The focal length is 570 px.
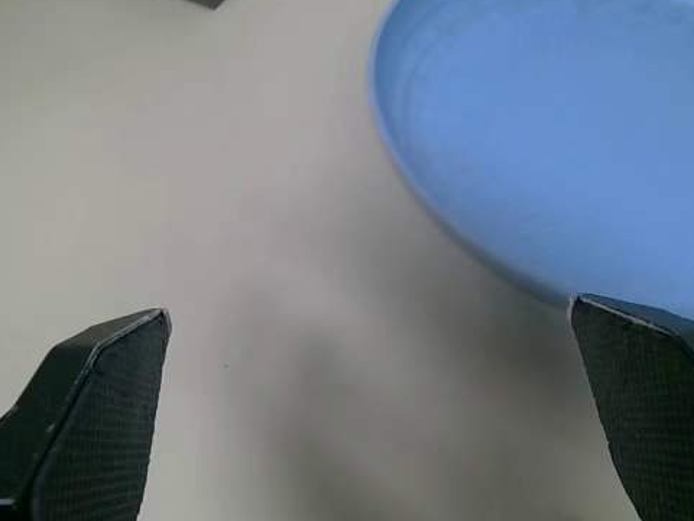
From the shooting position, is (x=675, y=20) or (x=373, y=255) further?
(x=675, y=20)

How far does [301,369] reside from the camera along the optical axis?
165 mm

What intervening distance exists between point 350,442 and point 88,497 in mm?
97

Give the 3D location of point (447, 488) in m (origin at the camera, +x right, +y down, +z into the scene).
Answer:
(0.026, 0.060, 0.148)

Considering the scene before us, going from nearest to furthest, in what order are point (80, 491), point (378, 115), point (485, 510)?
point (80, 491)
point (485, 510)
point (378, 115)

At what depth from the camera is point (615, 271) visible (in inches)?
7.20

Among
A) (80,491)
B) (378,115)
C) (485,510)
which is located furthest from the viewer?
(378,115)

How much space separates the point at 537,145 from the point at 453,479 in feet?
0.414

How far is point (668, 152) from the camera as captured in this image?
0.215 meters

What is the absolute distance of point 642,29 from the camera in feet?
0.831

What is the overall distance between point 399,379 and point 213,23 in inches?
7.16

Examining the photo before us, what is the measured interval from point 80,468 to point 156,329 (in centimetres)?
3.2

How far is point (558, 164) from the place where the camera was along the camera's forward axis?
0.210m

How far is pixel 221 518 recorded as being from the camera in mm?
138

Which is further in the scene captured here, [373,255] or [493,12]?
[493,12]

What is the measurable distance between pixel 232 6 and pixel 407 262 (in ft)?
0.514

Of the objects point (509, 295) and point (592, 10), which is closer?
point (509, 295)

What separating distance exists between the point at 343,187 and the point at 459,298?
57 millimetres

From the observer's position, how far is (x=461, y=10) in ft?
0.800

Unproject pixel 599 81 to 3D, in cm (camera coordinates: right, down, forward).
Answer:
(10.0, -7.1, 23.6)

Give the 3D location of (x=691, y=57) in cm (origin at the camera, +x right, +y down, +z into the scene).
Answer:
(14.2, -8.4, 24.6)

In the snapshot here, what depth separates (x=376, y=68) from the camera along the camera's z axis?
20.7 cm

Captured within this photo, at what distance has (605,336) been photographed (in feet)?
0.301
